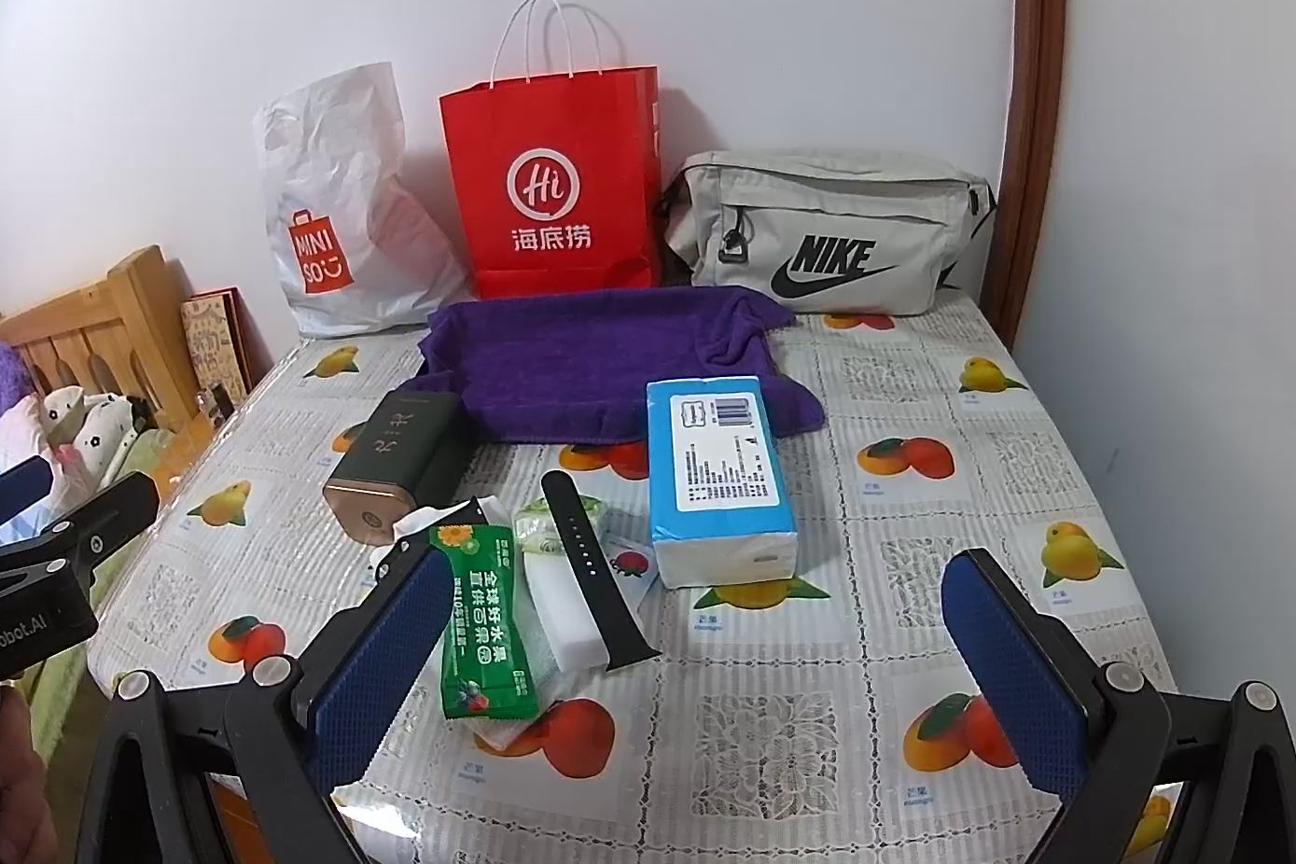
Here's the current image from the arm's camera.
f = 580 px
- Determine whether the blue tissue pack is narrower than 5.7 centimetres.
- No
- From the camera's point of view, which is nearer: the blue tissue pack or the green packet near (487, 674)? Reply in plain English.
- Between the blue tissue pack and the green packet near (487, 674), the one more in the foreground is the green packet.
